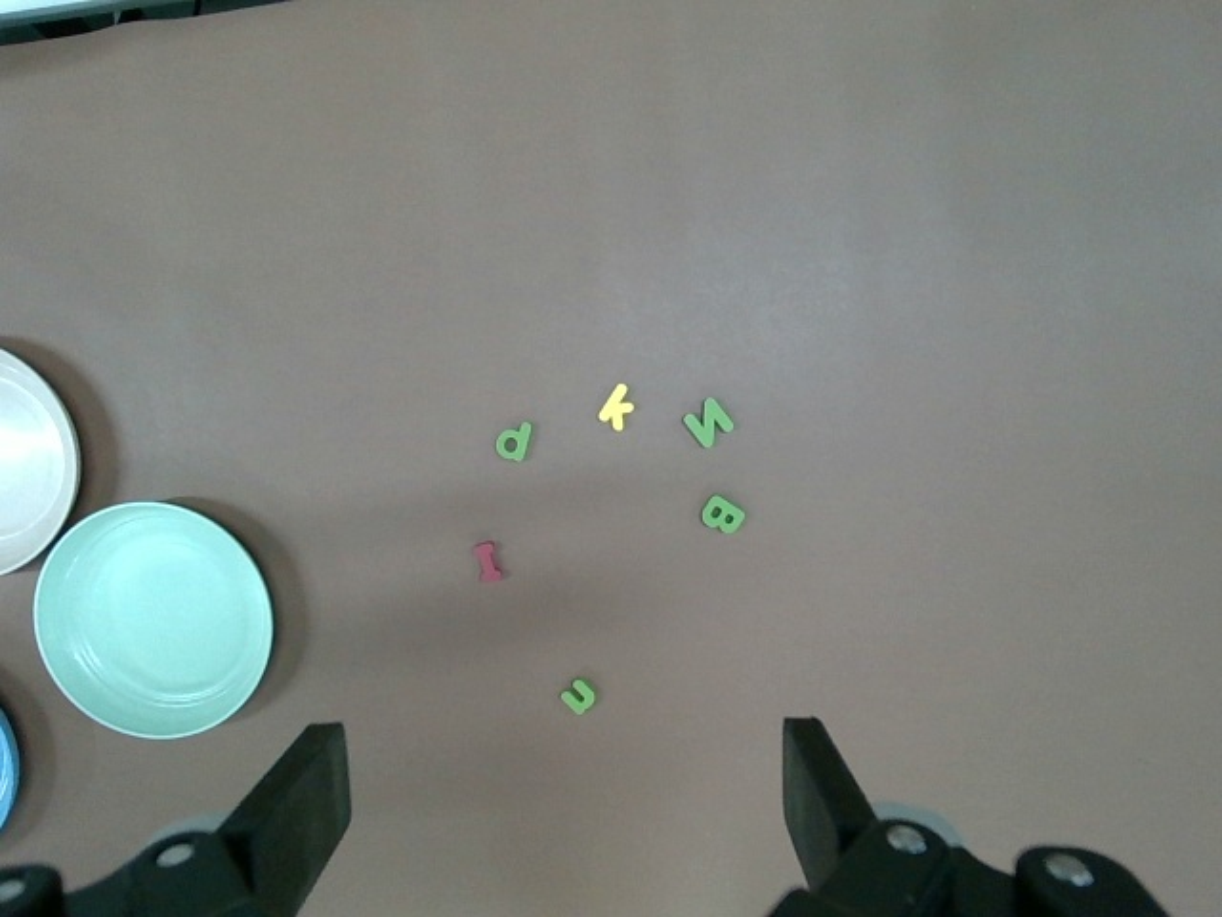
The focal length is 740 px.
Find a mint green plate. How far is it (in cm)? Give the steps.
Position in the image: (149, 597)
Endpoints: (153, 503), (153, 738)
Size in pixels = 738 - 503 = 235 px
True size ≈ 19.8 cm
Distance = focal length × true size / size in pixels = 740 × 19.8 / 235 = 62.3 cm
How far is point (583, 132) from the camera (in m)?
0.573
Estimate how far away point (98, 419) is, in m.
0.610
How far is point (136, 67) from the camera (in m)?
0.580
